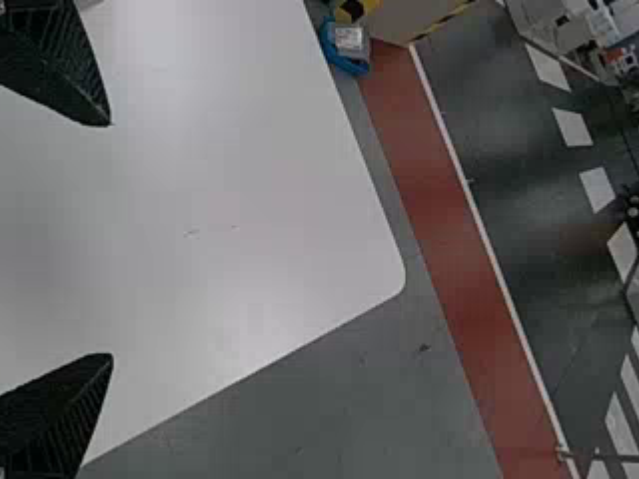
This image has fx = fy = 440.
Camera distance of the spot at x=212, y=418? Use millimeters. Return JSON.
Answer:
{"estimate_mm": 1233}
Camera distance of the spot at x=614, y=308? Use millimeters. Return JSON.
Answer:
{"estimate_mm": 4947}
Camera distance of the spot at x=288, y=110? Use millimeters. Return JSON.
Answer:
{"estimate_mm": 540}
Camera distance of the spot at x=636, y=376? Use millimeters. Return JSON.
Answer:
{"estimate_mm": 4714}
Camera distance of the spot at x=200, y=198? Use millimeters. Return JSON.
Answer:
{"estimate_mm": 405}
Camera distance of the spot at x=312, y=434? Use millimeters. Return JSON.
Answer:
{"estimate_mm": 1470}
